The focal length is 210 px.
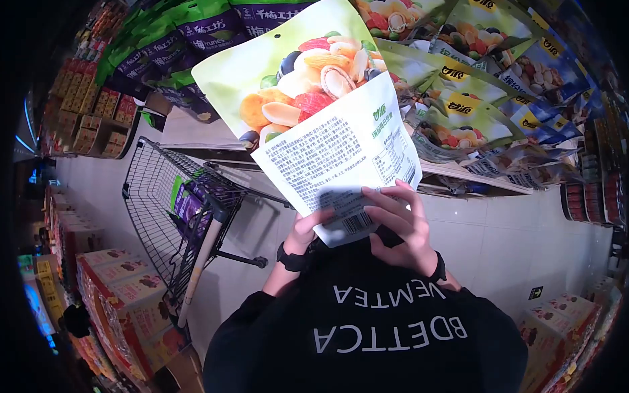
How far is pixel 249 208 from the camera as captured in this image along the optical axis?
1.478m

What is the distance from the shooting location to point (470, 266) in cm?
123.5

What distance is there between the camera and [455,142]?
377mm

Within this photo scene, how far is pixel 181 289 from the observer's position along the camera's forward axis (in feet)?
1.971

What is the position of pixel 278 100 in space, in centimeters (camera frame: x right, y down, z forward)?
(-3.7, -9.8, 19.2)

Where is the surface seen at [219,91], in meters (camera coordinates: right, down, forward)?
(-0.103, -0.111, 0.183)

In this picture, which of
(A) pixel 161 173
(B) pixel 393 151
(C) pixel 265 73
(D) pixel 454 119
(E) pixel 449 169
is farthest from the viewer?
(A) pixel 161 173

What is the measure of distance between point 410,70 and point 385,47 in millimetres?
70

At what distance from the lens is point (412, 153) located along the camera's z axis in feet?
0.969

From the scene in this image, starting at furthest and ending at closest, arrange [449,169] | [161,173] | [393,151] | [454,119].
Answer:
[161,173], [449,169], [454,119], [393,151]

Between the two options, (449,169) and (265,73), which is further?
(449,169)

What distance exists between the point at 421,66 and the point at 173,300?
0.990 m

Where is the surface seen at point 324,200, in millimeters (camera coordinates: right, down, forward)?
(14, 5, 267)

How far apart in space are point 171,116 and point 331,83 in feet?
2.812

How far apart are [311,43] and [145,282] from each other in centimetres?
203.7

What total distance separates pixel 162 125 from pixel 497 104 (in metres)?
1.191

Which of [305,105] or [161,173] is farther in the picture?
[161,173]

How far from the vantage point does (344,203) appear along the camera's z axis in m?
0.271

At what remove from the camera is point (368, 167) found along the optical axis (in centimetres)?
24.6

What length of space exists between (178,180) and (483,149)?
3.746 feet

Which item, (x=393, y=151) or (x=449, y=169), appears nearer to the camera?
(x=393, y=151)

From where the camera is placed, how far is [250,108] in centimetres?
19.5

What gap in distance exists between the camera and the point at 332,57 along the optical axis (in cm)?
18.8
